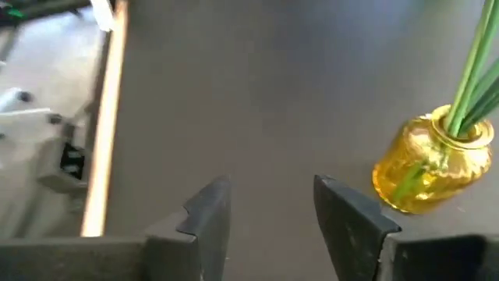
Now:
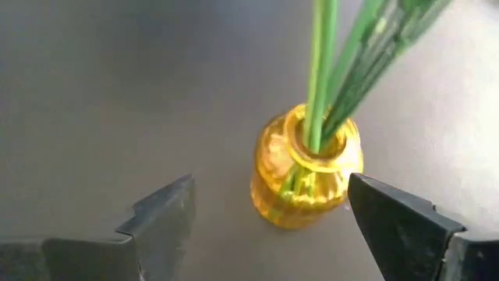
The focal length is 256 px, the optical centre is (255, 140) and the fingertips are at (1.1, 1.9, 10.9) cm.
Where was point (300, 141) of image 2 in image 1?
[442, 129]
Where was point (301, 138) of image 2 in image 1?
[442, 127]
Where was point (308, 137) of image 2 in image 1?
[449, 127]
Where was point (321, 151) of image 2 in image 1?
[459, 137]
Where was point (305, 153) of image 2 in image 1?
[446, 136]
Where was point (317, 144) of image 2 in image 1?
[456, 132]
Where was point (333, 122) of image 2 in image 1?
[471, 118]
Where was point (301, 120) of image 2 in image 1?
[443, 116]
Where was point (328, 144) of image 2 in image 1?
[465, 134]
